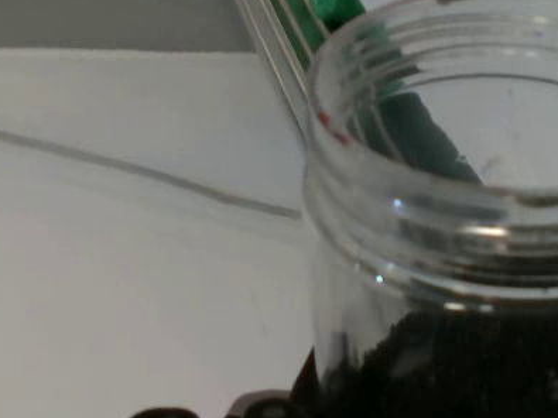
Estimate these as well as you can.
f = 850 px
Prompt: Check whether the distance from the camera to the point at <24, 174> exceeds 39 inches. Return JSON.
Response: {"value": false}

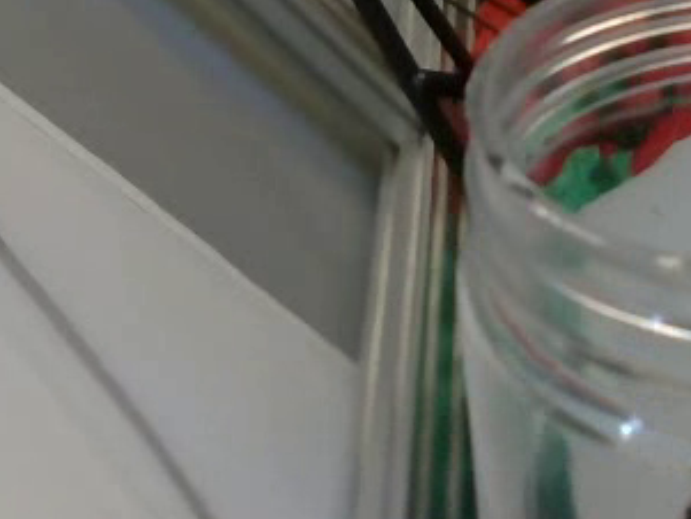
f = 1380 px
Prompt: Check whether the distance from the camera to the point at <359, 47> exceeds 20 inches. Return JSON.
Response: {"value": true}

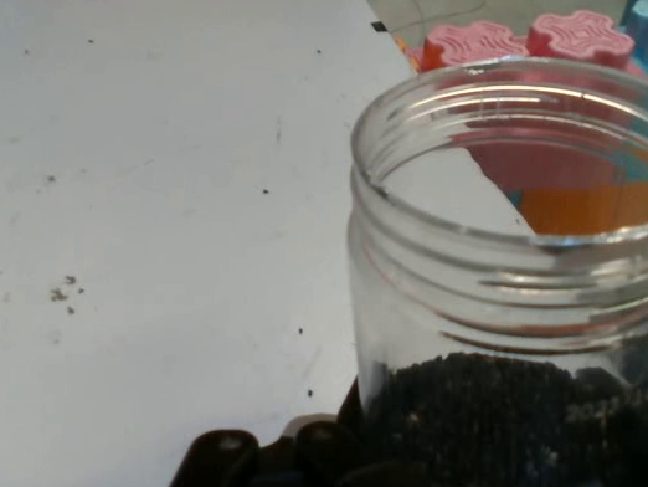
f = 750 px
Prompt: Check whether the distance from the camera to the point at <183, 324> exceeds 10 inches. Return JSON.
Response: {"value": true}

